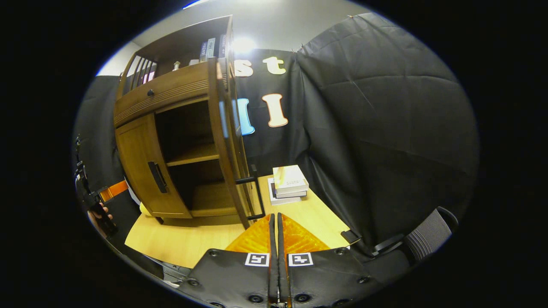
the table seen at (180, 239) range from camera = 40.7 cm.
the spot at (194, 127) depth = 65.3 cm.
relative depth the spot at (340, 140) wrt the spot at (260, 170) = -19.6 cm.
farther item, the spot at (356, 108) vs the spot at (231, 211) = The spot at (356, 108).
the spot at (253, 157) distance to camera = 104.8 cm.
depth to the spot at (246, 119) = 95.2 cm.
